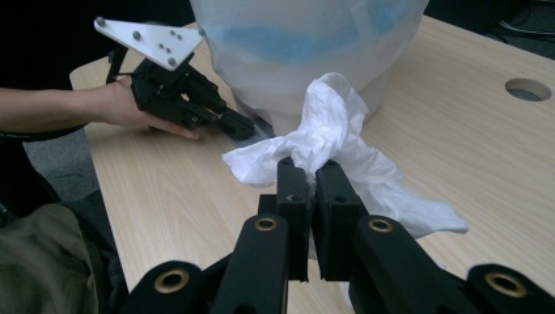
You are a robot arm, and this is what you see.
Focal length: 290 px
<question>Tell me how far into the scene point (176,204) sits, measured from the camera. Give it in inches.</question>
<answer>Point (176,204) sits about 12.4 inches away.</answer>
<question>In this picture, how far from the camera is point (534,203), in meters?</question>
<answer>0.267 meters, roughly.</answer>
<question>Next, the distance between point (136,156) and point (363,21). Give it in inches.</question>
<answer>I'd say 12.4 inches.</answer>
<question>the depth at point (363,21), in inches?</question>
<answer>The camera is 8.2 inches from point (363,21).</answer>
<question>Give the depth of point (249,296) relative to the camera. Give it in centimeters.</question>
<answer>4.9 centimeters, roughly.</answer>
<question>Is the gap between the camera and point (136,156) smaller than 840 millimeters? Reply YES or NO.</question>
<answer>YES</answer>
